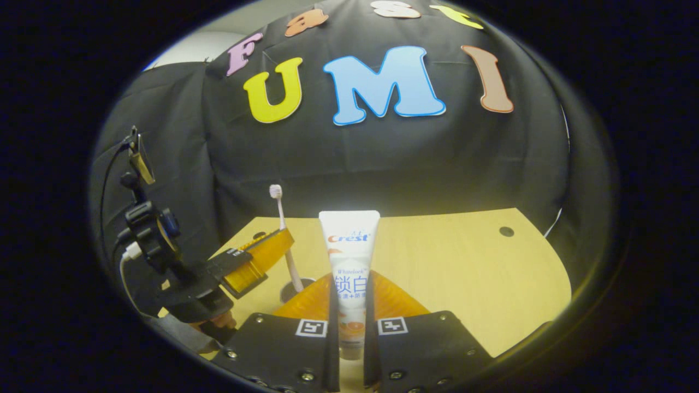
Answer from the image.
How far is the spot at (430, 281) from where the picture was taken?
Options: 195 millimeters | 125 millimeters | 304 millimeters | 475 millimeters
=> 304 millimeters
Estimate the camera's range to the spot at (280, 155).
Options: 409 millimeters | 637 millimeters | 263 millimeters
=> 637 millimeters
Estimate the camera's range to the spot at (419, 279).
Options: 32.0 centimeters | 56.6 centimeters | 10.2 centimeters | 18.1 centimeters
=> 32.0 centimeters
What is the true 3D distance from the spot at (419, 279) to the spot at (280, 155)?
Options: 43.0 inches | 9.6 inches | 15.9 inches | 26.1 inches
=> 26.1 inches
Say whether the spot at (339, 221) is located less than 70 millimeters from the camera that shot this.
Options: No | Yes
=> No
